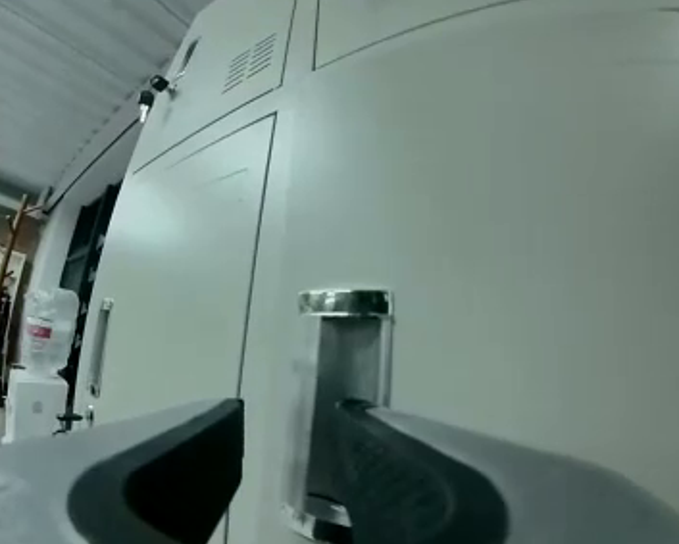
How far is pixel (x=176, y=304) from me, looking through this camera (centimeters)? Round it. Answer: The camera is 20 cm from pixel (x=176, y=304).
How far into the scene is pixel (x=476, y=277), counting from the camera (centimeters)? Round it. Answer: Depth: 12 cm.
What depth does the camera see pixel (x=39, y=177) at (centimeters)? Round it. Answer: Roughly 254 cm from the viewpoint.
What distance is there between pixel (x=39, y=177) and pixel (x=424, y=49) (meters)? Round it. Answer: 4.83 m or so.
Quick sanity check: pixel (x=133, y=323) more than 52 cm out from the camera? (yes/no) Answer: No.
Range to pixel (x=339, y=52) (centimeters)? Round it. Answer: 19 cm or so.
